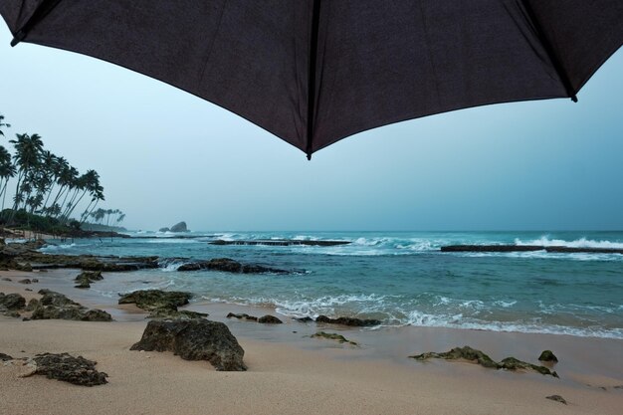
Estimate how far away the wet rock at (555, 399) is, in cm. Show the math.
Opposite edges: (546, 396), (567, 402)
True size ≈ 31.2 cm
Apparent size = √((567 − 546)² + (402 − 396)²) = 22 px
Focal length ≈ 360 px
Distance = focal length × true size / apparent size = 360 × 31.2 / 22 = 510.5 cm
